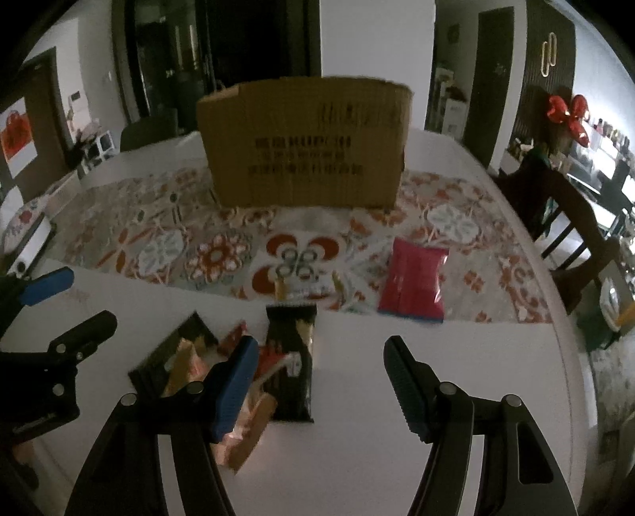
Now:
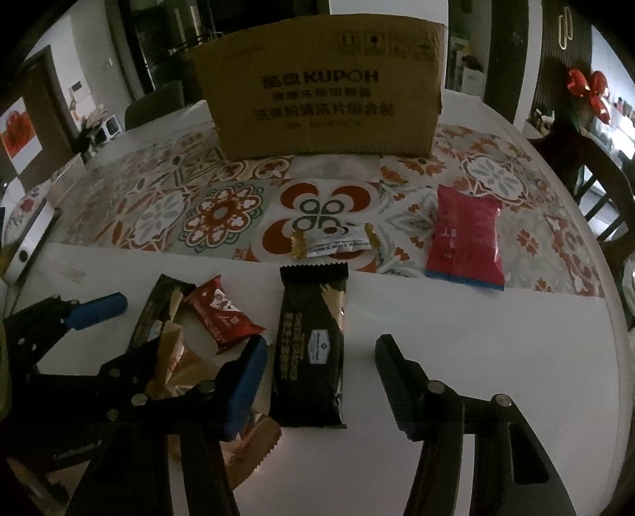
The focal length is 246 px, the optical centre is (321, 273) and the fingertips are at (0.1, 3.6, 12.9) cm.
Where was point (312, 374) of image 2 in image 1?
[289, 384]
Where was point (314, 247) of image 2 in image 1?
[292, 291]
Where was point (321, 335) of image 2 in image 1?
[295, 356]
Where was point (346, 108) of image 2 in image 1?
[323, 169]
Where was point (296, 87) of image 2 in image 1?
[282, 149]
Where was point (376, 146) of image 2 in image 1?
[348, 200]
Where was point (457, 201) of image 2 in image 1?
[408, 252]
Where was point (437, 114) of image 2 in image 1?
[400, 172]
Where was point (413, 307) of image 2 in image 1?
[366, 337]
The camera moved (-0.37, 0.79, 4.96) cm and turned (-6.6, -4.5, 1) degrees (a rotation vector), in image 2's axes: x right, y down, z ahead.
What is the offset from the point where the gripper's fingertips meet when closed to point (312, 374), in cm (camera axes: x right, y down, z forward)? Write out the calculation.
In image 1: (289, 384)
Lens distortion: too large to triangulate
Depth by eye ≈ 11.0 cm
Right of the camera ≈ -0.4 cm
Down from the camera ≈ 4.8 cm
Offset = (right, down, depth) - fingertips = (-0.4, 4.8, 11.0) - (0.1, 3.6, 12.9) = (-0.5, 1.2, -1.9) cm
Is that point where the fingertips would close? yes
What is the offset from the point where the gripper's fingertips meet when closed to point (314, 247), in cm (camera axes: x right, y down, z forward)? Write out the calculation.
In image 1: (292, 291)
Lens distortion: small
With the camera's turn undone = (292, 291) rotated by (6.6, 4.5, -1) degrees = (312, 263)
Disparity in y = 263 - 247 = 16 px
Pixels from centre = 263 - 273 = -10 px
Depth = (focal length × move down - pixels from centre × move ahead) / disparity = (246 × 0.79 - (-10) × 4.96) / 16 = (194.34 - (-49.6)) / 16 = 243.94 / 16 = 15.2 cm
Right of the camera = (x - centre x) × depth / focal length = (314 - 321) × 15.2 / 246 = -0.4 cm
Down from the camera = (y - centre y) × depth / focal length = (247 - 273) × 15.2 / 246 = -1.6 cm
Offset = (right, down, depth) - fingertips = (-0.4, -1.6, 15.2) - (0.1, 3.6, 12.9) = (-0.5, -5.2, 2.3) cm
Is that point where the fingertips would close? no
